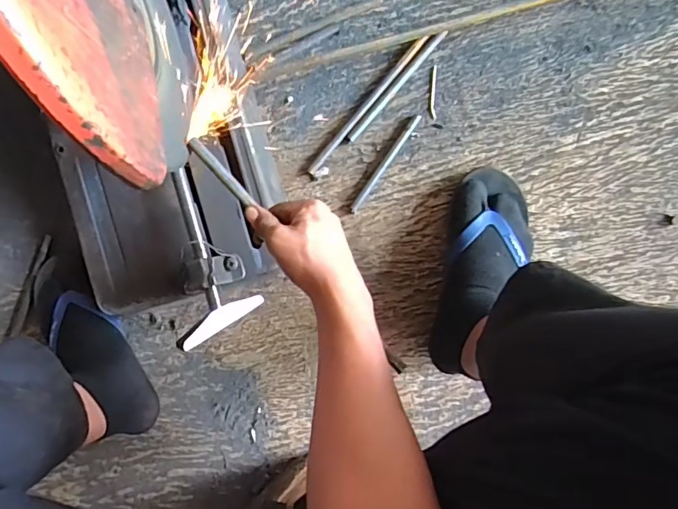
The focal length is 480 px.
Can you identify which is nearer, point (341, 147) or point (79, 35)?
point (79, 35)

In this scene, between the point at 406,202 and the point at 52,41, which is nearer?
the point at 52,41

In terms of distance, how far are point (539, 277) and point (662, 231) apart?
32.9 centimetres

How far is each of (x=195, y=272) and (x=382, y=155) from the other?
0.29m

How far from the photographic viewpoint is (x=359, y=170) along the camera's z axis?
65.6 cm

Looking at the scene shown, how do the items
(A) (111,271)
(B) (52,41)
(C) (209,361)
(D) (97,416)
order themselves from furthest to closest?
1. (C) (209,361)
2. (A) (111,271)
3. (D) (97,416)
4. (B) (52,41)

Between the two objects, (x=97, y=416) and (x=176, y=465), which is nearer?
(x=97, y=416)

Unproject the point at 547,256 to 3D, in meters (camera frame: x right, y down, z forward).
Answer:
(0.276, 0.003, 0.641)

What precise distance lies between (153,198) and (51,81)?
36.7 cm

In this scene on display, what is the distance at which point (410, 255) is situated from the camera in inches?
25.65

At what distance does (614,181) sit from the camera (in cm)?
62.8

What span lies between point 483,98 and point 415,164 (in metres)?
0.12

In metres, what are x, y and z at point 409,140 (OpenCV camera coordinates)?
(0.094, -0.152, 0.649)

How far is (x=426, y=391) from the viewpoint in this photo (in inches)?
25.74

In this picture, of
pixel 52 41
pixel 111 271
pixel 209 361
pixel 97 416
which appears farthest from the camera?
pixel 209 361

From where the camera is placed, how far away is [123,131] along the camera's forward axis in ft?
0.98

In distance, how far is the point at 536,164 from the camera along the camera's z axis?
63.7 cm

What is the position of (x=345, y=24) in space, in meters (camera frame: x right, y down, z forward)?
(0.009, -0.310, 0.653)

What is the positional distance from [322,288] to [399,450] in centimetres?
13.4

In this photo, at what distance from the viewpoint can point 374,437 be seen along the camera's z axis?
31.6cm

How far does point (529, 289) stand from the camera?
1.324 ft

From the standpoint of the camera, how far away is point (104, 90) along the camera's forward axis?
0.28 metres

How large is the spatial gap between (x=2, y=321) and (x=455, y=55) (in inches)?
28.82
